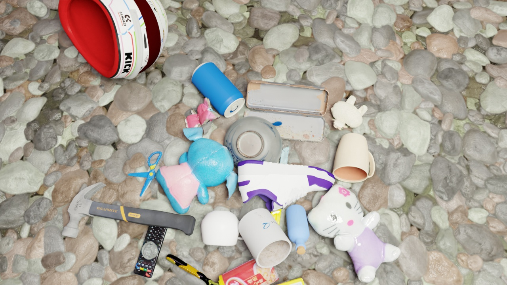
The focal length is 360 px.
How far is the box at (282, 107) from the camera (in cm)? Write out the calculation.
Edge pixels: (245, 102), (326, 110)
Actual size across the view: about 21.5 cm
Size in the image = sqrt((326 - 245)^2 + (110 - 102)^2) = 81 px
Distance = focal length * actual size / size in the image = 360 * 21.5 / 81 = 95.6 cm
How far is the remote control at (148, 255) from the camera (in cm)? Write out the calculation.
Edge pixels: (158, 226), (141, 275)
Actual size across the view: about 12.3 cm
Size in the image = sqrt((158 - 141)^2 + (275 - 226)^2) = 52 px
Distance = focal length * actual size / size in the image = 360 * 12.3 / 52 = 85.2 cm
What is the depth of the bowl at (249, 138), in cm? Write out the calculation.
Edge pixels: (224, 140), (281, 140)
Actual size across the view: about 14.2 cm
Size in the image = 281 - 224 = 57 px
Distance = focal length * actual size / size in the image = 360 * 14.2 / 57 = 89.7 cm
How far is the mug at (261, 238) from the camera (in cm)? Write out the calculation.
Edge pixels: (248, 211), (280, 263)
Actual size across the view: about 13.3 cm
Size in the image = sqrt((280 - 248)^2 + (263 - 211)^2) = 61 px
Distance = focal length * actual size / size in the image = 360 * 13.3 / 61 = 78.5 cm
